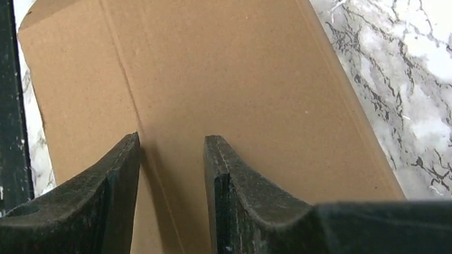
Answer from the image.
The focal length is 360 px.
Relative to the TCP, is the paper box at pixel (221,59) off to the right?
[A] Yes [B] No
[A]
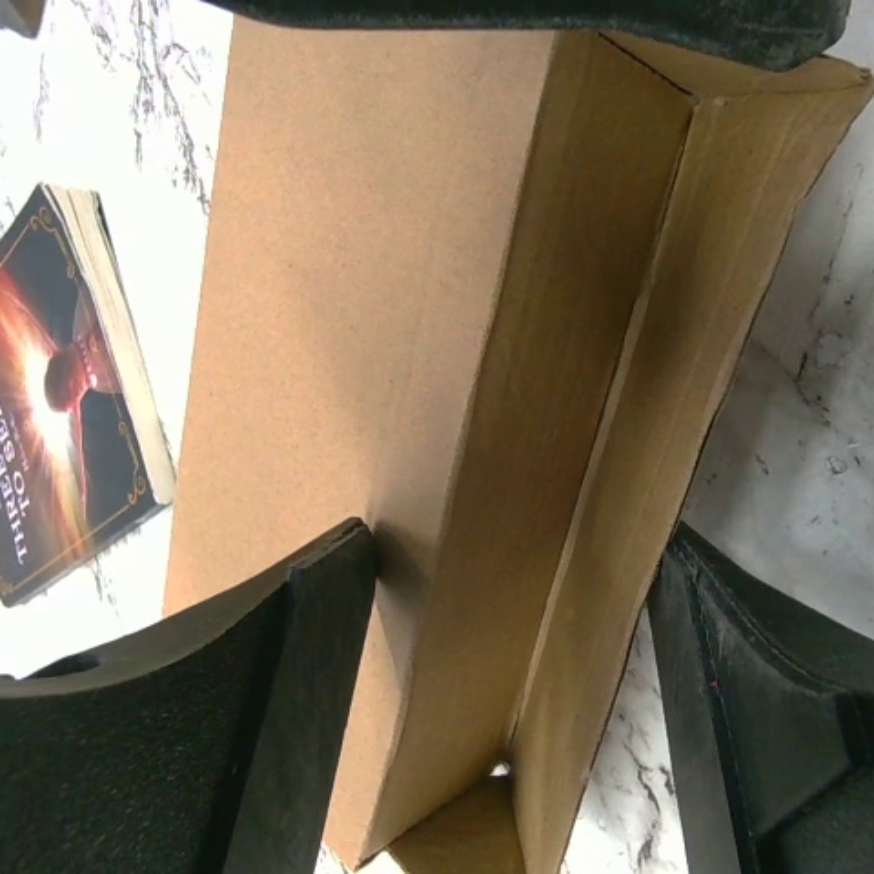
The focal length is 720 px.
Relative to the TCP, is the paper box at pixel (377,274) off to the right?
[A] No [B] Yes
[A]
